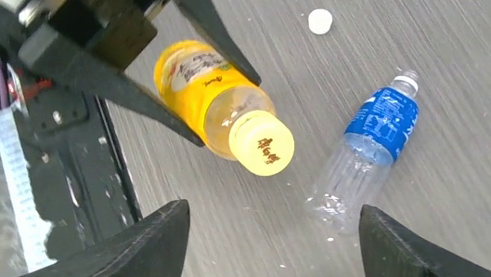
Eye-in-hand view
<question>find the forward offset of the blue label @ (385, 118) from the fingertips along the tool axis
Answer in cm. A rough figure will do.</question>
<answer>24 centimeters forward.</answer>
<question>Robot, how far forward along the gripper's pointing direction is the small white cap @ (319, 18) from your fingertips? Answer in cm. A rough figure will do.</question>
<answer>41 centimeters more.</answer>
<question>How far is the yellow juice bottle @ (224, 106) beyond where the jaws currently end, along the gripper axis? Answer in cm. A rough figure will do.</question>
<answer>Roughly 9 centimeters ahead of the tips.</answer>
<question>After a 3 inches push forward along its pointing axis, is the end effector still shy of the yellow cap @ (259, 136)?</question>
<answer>no</answer>
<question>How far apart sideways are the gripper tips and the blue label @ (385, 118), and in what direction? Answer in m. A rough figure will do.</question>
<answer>It's 0.12 meters right.</answer>
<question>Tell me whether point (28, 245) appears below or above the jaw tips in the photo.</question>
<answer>Point (28, 245) appears below the jaw tips in the photo.</answer>
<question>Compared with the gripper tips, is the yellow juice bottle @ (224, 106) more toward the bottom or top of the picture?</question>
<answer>The yellow juice bottle @ (224, 106) is closer to the top edge than the gripper tips.</answer>
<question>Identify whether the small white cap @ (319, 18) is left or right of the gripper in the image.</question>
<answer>Pretty sure it's right.</answer>
